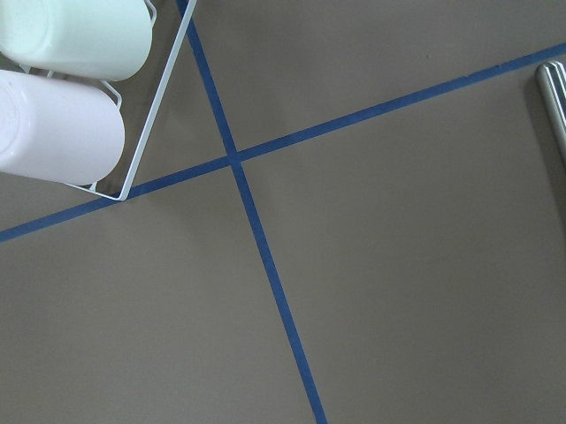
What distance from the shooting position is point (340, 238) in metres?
0.388

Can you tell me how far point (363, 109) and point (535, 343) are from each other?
274 mm

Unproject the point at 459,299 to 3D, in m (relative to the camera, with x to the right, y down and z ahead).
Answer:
(0.165, 0.080, 0.387)

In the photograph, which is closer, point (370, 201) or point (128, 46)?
point (128, 46)

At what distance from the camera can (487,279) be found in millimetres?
387

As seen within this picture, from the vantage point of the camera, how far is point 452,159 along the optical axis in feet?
1.274

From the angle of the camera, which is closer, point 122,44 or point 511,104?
point 122,44

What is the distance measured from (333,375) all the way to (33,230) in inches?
12.44

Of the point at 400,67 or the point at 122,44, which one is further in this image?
the point at 400,67

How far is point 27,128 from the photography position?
0.228 metres

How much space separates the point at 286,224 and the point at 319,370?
141 millimetres

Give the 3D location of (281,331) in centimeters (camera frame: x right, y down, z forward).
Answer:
(-0.2, 11.1, 38.7)

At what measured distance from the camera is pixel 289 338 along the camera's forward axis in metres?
0.387

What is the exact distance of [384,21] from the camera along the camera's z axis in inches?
15.38

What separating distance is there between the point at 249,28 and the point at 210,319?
0.914ft

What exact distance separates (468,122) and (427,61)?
70mm

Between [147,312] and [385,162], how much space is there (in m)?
0.266

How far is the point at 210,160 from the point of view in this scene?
15.36 inches

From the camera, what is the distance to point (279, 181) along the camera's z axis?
1.277ft

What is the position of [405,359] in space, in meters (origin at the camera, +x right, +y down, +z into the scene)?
(0.115, 0.136, 0.386)

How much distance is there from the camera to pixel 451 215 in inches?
15.26
